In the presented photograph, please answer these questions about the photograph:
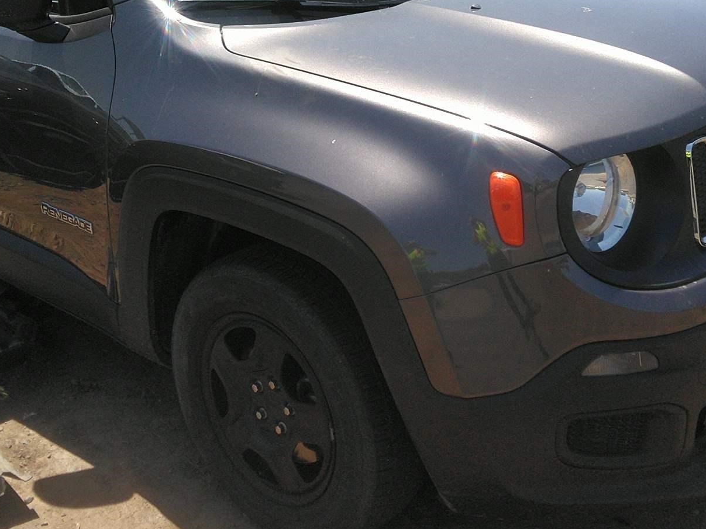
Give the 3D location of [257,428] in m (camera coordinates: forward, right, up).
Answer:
(2.86, -0.24, -0.41)

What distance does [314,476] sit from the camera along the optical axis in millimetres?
2798

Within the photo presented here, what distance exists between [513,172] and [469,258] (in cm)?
20

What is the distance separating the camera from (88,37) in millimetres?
2956

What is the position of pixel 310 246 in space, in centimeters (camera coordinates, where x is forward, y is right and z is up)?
(244, -9, 4)

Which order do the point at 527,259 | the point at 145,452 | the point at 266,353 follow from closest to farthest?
the point at 527,259 < the point at 266,353 < the point at 145,452

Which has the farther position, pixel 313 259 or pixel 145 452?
pixel 145 452

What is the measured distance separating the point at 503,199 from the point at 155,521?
4.78 ft

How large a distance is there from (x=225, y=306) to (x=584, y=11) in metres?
1.21

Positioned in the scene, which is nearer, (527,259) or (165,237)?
(527,259)

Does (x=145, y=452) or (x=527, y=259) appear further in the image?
(x=145, y=452)

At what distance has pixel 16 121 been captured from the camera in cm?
317

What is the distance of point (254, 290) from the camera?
264cm

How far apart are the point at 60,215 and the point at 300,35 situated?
936mm

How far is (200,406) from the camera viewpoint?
298cm

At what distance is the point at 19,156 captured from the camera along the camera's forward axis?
10.5ft

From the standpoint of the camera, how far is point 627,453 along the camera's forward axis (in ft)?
7.91

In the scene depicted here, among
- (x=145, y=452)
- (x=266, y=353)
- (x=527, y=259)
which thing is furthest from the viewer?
(x=145, y=452)

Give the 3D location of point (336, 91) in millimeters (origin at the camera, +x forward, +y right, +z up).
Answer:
(2464, -38, 392)

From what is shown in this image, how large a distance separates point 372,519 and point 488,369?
1.90 feet

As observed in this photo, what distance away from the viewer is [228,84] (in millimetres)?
2639

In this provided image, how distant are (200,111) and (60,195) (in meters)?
0.66

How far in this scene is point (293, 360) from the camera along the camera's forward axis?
8.80 ft
